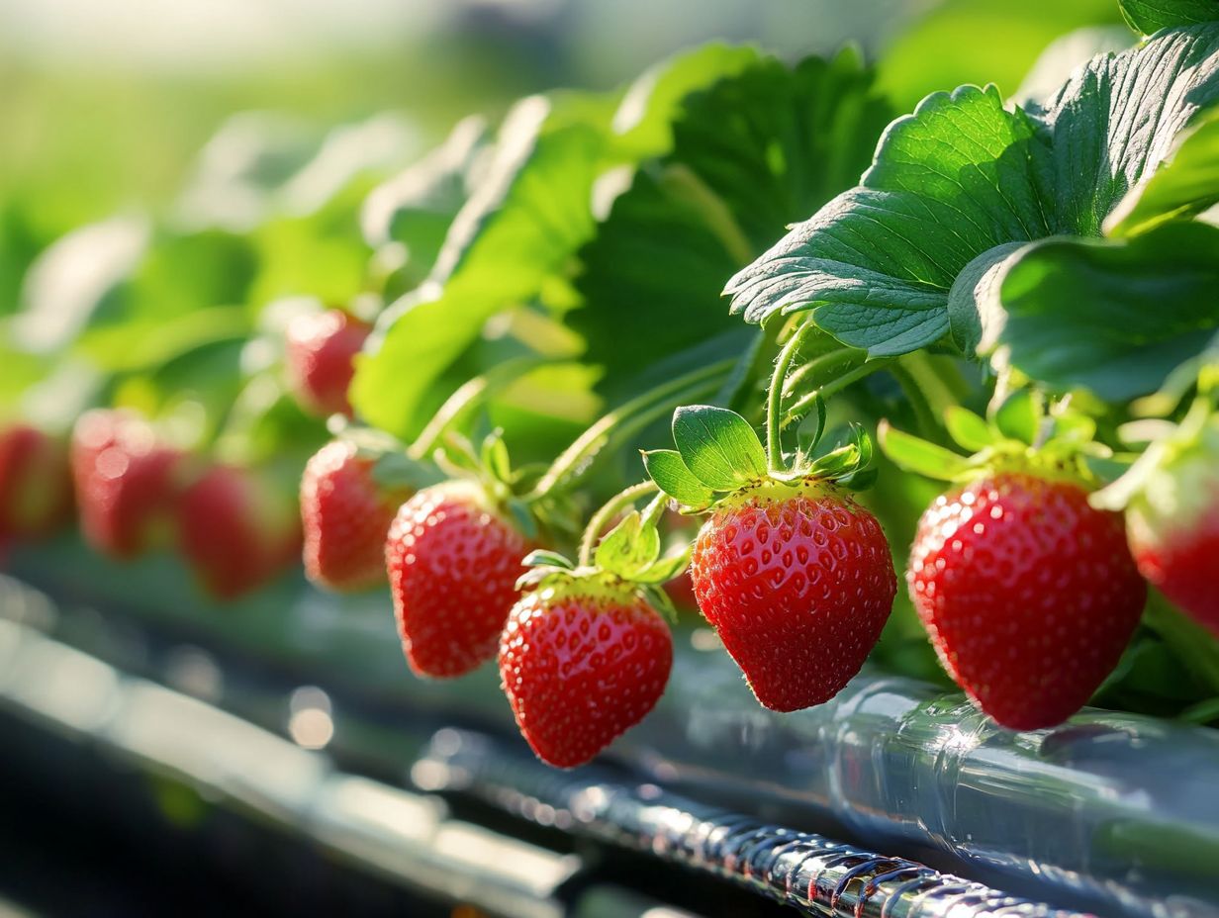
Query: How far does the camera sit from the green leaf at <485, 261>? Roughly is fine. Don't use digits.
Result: eighteen inches
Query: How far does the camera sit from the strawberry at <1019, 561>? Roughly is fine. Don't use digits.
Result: twelve inches
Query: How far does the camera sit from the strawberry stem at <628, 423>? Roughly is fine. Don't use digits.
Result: sixteen inches
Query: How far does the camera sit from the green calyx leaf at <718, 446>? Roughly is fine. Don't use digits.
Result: thirteen inches
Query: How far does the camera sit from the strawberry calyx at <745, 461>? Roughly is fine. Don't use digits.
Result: thirteen inches
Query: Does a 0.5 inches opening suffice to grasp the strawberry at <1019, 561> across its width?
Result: nope
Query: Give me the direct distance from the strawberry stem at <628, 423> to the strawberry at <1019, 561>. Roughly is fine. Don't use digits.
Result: five inches
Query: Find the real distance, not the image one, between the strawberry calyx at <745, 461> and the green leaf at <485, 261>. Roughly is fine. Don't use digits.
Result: five inches
